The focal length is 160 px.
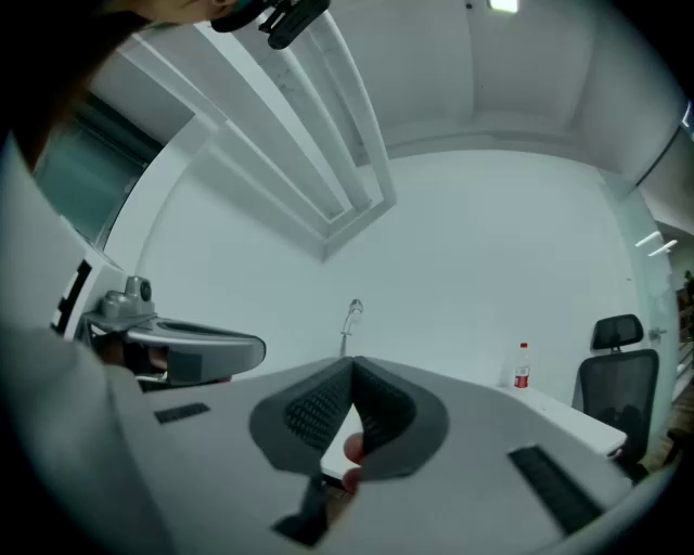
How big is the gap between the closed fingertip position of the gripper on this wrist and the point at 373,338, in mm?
821

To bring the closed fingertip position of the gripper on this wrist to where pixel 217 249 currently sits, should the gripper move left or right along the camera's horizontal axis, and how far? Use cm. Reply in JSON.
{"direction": "left", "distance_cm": 51.2}

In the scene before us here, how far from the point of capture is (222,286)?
552mm

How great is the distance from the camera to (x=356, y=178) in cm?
90.9

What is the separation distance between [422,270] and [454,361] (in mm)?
503

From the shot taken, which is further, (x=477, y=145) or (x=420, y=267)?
(x=477, y=145)

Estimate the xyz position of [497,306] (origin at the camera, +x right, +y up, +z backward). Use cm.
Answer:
(74.2, -15.2, -65.1)

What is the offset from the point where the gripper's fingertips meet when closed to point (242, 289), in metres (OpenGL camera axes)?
(-0.448, -0.007, -0.519)

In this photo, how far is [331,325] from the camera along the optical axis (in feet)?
3.242

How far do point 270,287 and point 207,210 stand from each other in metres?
0.441

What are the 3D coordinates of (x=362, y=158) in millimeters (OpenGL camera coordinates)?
(147, 1284, -1567)

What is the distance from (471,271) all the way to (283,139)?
1.235 meters

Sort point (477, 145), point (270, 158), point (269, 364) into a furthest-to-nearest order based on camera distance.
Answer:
1. point (477, 145)
2. point (270, 158)
3. point (269, 364)

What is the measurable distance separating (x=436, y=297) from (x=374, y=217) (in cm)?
67.3

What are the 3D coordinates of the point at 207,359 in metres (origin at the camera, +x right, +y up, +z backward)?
(-0.097, -0.057, -0.085)

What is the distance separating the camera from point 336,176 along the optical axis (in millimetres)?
901

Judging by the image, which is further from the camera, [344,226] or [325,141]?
[344,226]

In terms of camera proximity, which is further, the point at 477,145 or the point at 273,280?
the point at 477,145

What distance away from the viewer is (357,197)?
3.472ft

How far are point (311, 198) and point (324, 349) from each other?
3.353 feet

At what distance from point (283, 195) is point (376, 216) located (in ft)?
2.056

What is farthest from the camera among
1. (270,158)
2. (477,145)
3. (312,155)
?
(477,145)

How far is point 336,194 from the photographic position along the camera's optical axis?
115.1 centimetres

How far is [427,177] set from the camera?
1037 millimetres

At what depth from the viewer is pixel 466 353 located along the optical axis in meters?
0.649

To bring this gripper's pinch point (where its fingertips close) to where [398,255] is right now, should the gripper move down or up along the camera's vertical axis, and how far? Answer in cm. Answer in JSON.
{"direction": "up", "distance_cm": 17.7}

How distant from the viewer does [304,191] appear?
102.0cm
